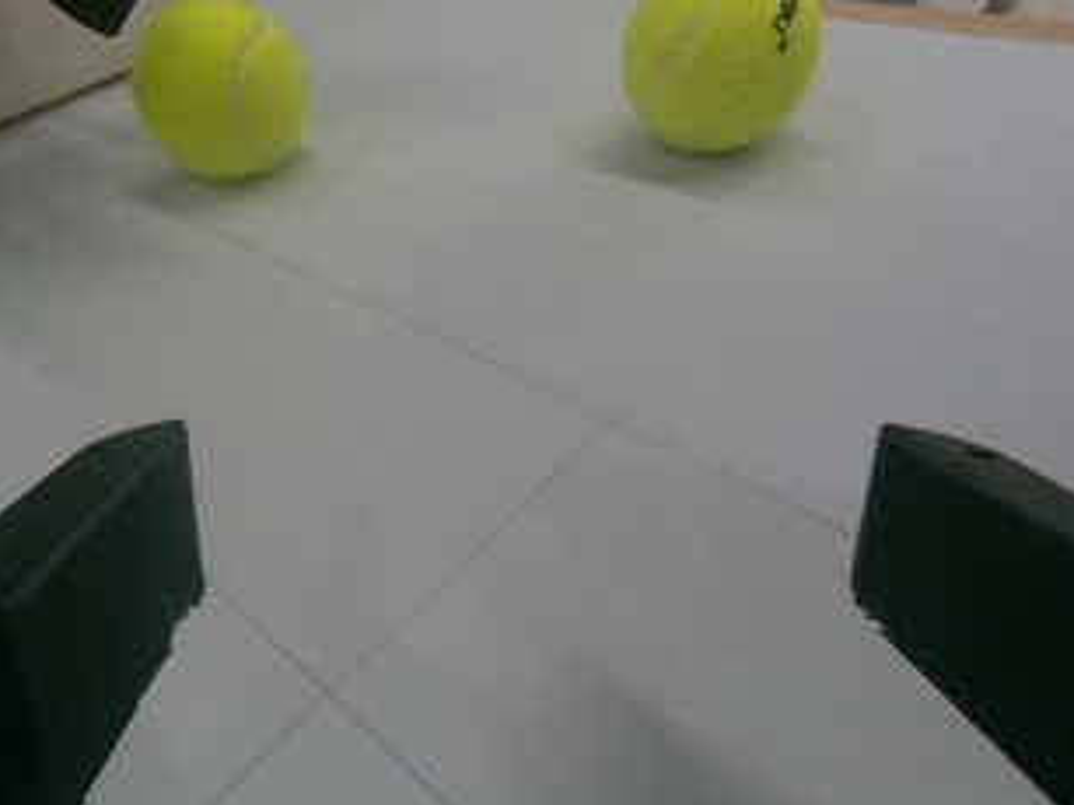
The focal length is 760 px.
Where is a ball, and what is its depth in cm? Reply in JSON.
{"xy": [222, 92], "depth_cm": 27.2}
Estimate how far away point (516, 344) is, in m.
0.21
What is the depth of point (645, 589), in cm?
15.3
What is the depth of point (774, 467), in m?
0.17
